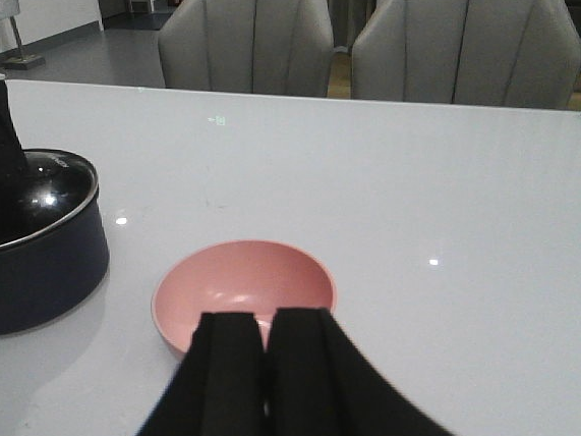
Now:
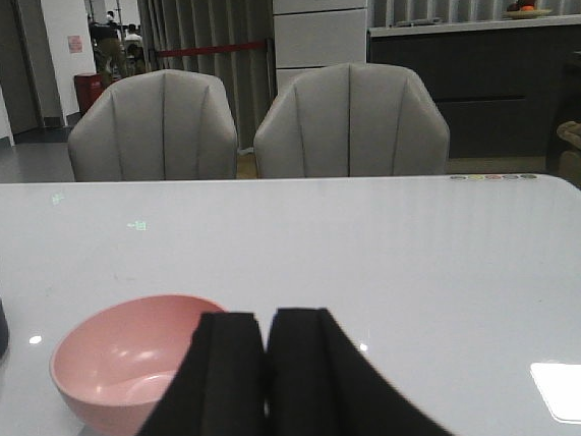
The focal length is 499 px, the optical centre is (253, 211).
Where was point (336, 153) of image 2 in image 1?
[442, 71]
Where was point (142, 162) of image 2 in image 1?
[231, 66]
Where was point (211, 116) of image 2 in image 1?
[307, 19]
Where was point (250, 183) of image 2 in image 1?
[346, 105]
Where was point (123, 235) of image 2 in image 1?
[213, 156]
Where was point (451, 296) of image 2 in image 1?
[566, 267]
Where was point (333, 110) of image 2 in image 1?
[446, 19]
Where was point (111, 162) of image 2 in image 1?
[199, 64]
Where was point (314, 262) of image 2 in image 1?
[412, 208]
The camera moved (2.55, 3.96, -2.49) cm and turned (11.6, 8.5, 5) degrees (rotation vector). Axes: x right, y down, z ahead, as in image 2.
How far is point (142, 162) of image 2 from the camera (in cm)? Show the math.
In image 1: (231, 66)
Lens distortion: small
Without the rotation = (231, 66) rotated by (-11.6, -8.5, -5) degrees = (150, 175)
Shift in y = 175 − 162 = 13 px
Pixels from centre = 175 − 211 = -36 px
Depth = (focal length × move down − pixels from centre × move ahead) / shift = (499 × 3.96 − (-36) × (-2.49)) / 13 = (1976.04 − 89.64) / 13 = 1886.4 / 13 = 145.1 cm
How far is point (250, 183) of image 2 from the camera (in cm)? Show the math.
In image 1: (346, 105)
Lens distortion: small
Without the rotation = (346, 105) rotated by (-11.6, -8.5, -5) degrees = (265, 204)
Shift in y = 204 − 183 = 21 px
Pixels from centre = 204 − 211 = -7 px
Depth = (focal length × move down − pixels from centre × move ahead) / shift = (499 × 3.96 − (-7) × (-2.49)) / 21 = (1976.04 − 17.43) / 21 = 1958.61 / 21 = 93.3 cm
